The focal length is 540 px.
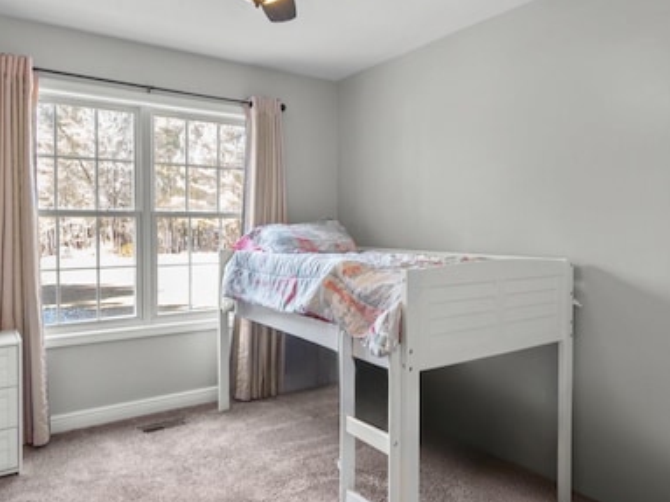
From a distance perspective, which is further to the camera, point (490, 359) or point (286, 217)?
point (286, 217)

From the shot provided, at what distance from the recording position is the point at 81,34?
3.28 metres

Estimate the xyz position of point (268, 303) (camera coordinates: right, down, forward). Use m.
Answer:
(-0.35, 0.28, 2.94)

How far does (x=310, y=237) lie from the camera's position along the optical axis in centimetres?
342

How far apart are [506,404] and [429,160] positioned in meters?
1.50

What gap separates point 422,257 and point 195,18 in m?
1.81

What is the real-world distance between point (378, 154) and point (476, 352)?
1.99m

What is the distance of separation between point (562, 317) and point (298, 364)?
2239mm

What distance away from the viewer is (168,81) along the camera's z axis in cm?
356

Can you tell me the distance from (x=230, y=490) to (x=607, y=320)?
189 cm

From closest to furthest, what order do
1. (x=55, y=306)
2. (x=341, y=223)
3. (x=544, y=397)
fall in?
1. (x=544, y=397)
2. (x=55, y=306)
3. (x=341, y=223)

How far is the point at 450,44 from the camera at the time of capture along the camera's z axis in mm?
3108

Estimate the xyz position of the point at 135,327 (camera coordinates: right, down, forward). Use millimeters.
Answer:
(-1258, 489, 3559)

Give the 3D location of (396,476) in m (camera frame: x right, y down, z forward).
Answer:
(0.23, 0.83, 2.00)

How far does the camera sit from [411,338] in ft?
6.39

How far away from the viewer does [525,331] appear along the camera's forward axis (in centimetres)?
225

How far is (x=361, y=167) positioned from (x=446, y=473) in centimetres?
218

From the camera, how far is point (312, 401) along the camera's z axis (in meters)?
3.80

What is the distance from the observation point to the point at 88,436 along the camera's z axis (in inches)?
128

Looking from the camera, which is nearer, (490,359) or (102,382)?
(490,359)

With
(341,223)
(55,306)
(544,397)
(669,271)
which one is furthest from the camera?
(341,223)

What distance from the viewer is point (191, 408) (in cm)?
369
